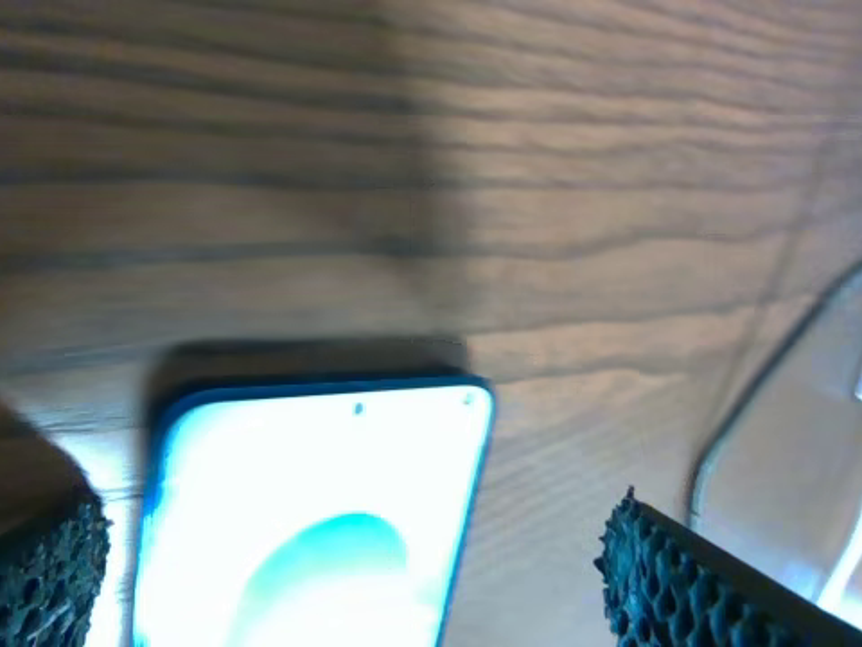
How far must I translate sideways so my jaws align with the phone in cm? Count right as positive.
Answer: -0.7
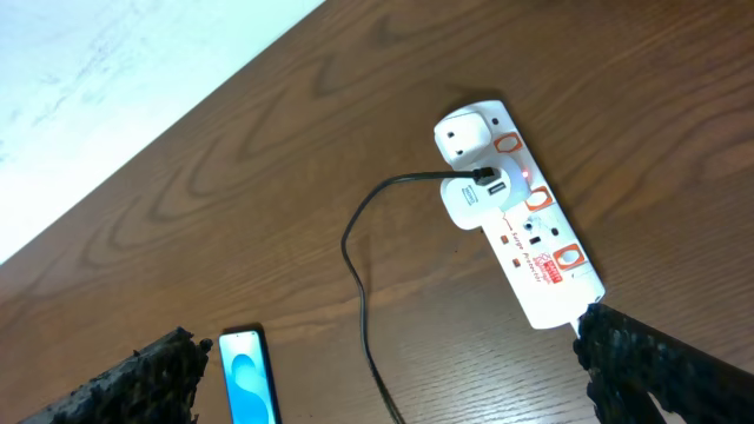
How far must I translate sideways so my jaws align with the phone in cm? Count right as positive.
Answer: -16.1
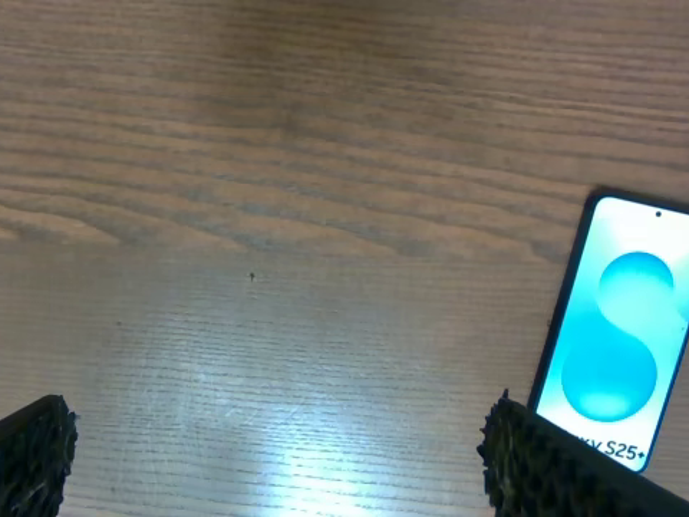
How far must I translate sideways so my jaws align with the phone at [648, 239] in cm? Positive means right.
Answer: +20.8
